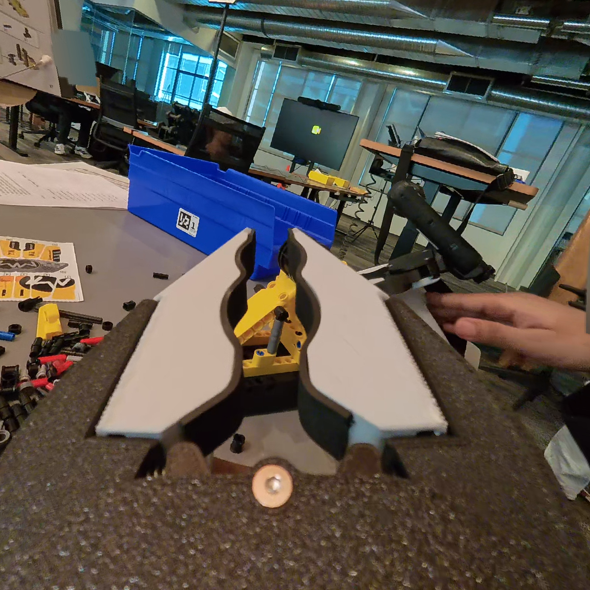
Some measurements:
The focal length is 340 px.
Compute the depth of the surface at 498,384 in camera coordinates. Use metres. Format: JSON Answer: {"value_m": 2.285}
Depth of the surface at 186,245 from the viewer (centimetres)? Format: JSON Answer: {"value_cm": 48.3}
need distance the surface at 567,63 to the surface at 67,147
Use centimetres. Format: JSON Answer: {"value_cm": 603.0}
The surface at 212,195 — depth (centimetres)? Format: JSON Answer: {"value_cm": 43.7}
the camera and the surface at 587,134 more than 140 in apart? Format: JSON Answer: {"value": true}
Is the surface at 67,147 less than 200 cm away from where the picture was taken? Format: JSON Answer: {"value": false}
